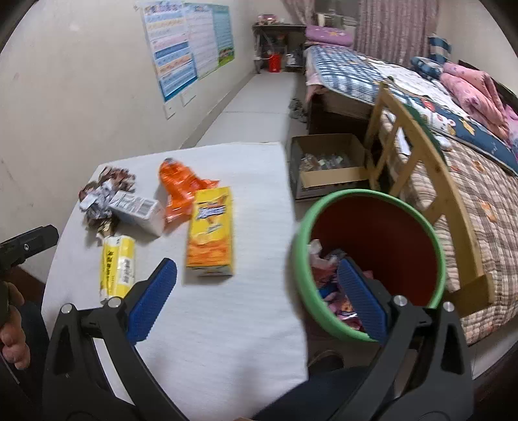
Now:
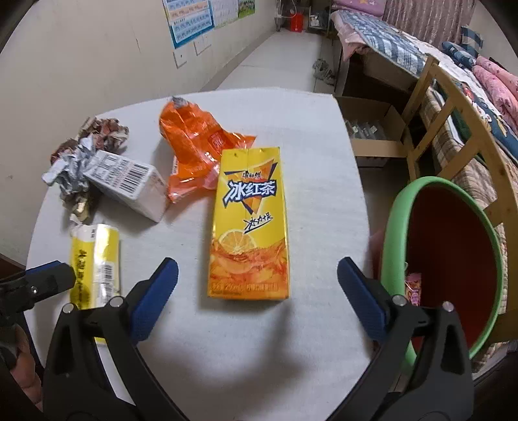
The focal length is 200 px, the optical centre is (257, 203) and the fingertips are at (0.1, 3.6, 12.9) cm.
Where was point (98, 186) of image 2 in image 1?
[119, 213]
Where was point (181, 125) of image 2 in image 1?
[172, 176]
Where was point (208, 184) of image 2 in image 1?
[189, 212]
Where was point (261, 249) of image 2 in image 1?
[215, 241]
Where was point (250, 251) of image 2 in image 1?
[209, 242]
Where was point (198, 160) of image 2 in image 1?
[183, 197]
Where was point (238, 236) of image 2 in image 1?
[203, 235]
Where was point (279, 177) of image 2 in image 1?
[228, 203]
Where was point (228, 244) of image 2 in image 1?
[197, 240]
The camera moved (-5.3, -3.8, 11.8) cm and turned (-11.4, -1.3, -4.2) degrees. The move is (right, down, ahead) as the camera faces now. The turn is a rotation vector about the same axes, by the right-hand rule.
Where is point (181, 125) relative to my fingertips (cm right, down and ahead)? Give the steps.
In image 1: (172, 176)
Lens distortion: too large to triangulate
Depth ≈ 17.6 cm
Right of the camera ≈ -7.6 cm
Down from the camera ≈ -7.7 cm
From the fingertips = (right, down, depth) - fingertips = (-7.6, -7.7, 17.6) - (0.1, 3.6, 12.9) = (-7.7, -11.3, 4.7) cm
Would the fingertips close on that exact spot? no
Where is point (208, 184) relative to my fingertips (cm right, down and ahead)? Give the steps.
In image 1: (189, 212)
Lens distortion: small
Corrected for the turn = (189, 212) rotated by (11.4, 1.3, 4.2) degrees = (194, 167)
Shift in y = 167 - 184 = -17 px
Pixels from centre = 167 - 203 = -36 px
Depth = (focal length × move down - pixels from centre × move ahead) / shift = (200 × (-3.8) - (-36) × 11.8) / (-17) = (-760 - (-424.8)) / (-17) = -335.2 / (-17) = 19.7 cm
Right of the camera ≈ -5.0 cm
Down from the camera ≈ -1.9 cm
From the fingertips = (right, down, depth) - fingertips = (-5.0, -1.9, 19.7) - (0.1, 3.6, 12.9) = (-5.1, -5.5, 6.8) cm
Would the fingertips close on that exact spot? no
